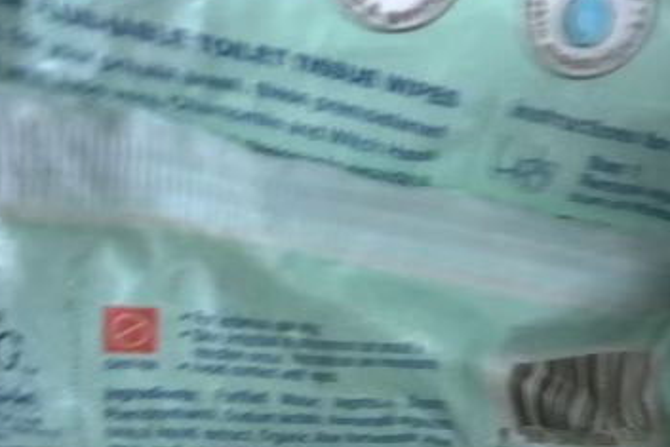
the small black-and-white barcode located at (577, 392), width About 1.1 cm
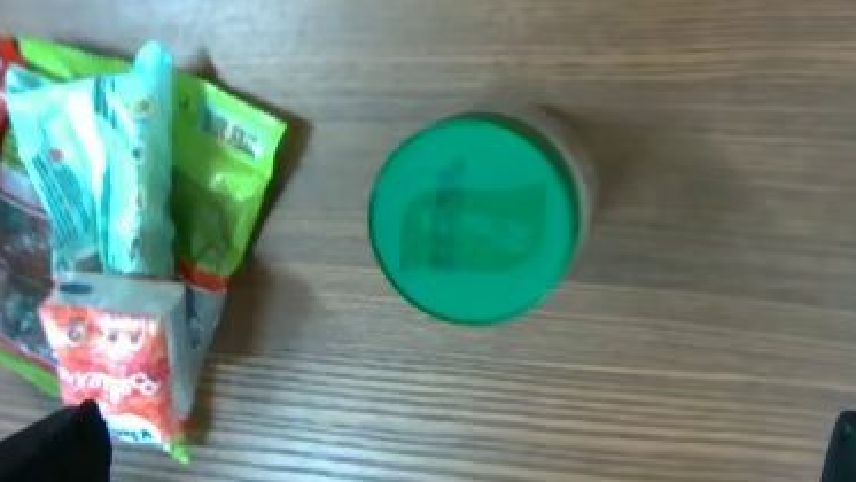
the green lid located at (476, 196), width About 6.5 cm
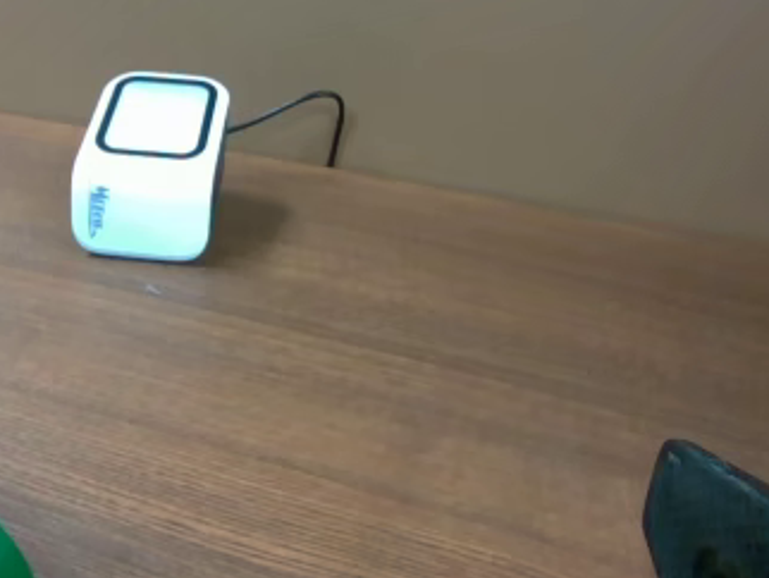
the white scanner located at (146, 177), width About 9.2 cm
